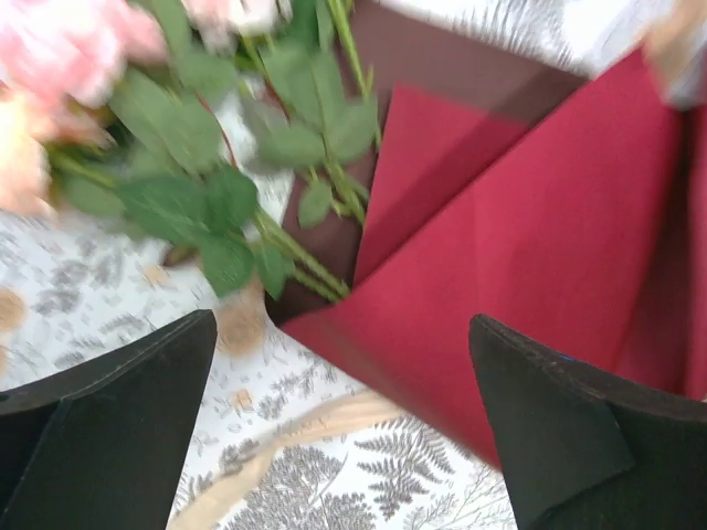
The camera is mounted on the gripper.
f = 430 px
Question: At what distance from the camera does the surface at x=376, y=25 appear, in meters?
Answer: 0.288

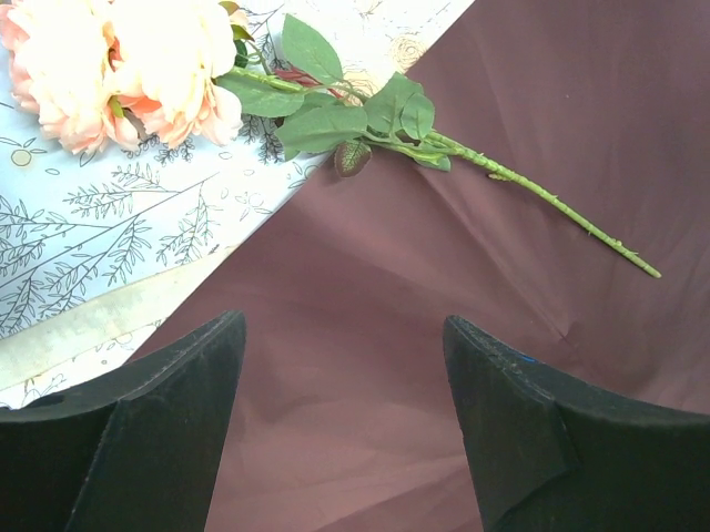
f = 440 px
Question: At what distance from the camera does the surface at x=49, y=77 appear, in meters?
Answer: 0.167

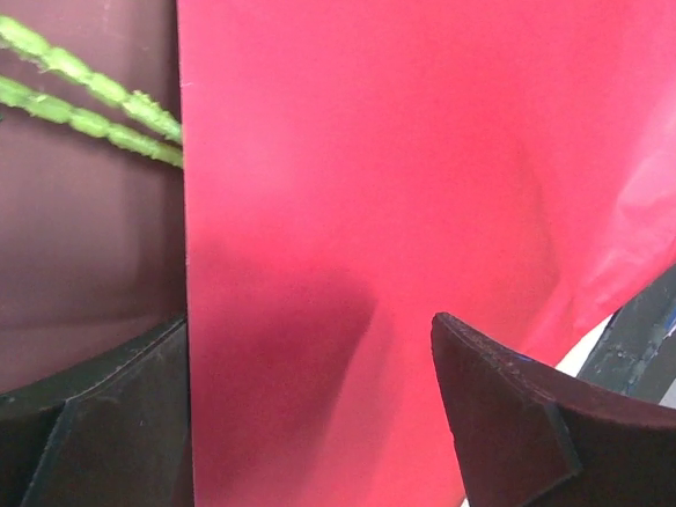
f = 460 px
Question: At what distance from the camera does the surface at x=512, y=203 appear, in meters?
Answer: 0.214

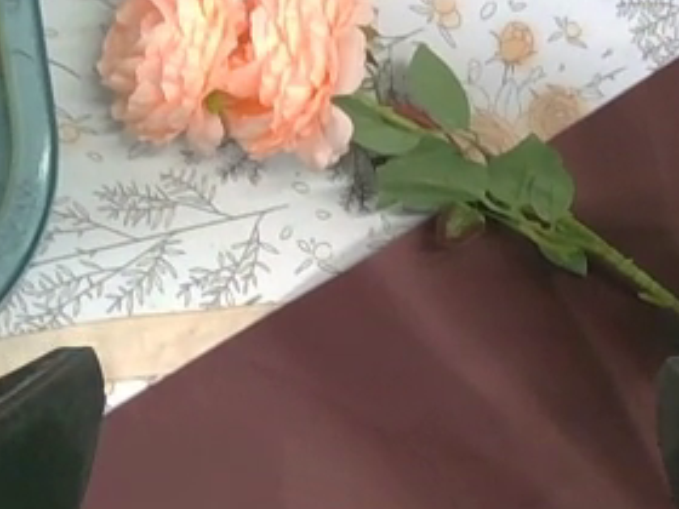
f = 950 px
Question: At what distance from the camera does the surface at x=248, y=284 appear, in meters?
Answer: 0.407

